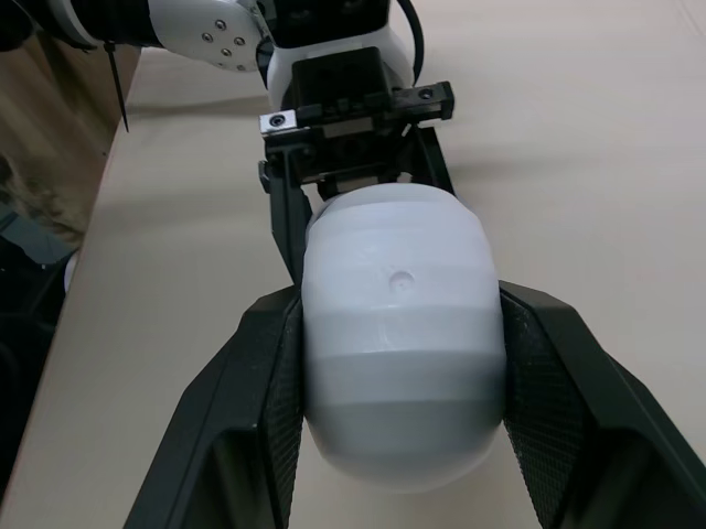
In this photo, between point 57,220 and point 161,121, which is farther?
point 57,220

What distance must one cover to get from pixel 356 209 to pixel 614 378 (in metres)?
0.05

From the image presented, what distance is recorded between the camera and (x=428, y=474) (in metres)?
0.08

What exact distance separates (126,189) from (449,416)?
27.0 cm

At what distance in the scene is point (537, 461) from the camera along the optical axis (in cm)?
7.0

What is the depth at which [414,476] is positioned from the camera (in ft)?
0.25

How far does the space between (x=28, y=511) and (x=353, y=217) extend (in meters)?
0.20

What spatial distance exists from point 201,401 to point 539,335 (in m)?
0.05

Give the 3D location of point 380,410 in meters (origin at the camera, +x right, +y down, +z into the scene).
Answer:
(0.004, 0.024, 0.072)

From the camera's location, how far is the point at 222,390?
0.207 feet

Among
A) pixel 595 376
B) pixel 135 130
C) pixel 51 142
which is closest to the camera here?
pixel 595 376

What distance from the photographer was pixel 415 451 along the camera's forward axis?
0.240ft

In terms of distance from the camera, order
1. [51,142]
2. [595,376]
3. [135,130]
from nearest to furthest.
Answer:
[595,376], [135,130], [51,142]

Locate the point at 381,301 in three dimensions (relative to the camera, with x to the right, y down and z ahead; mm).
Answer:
(4, 6, 76)

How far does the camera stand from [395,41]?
0.575 feet

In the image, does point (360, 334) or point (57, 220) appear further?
point (57, 220)

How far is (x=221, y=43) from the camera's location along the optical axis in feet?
0.81

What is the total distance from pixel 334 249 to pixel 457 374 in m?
0.03

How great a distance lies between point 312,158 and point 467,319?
106 millimetres

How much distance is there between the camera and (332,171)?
6.69 inches

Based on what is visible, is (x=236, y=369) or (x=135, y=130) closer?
(x=236, y=369)

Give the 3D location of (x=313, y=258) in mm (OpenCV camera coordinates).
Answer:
(-9, -2, 89)

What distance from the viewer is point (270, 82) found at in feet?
0.58
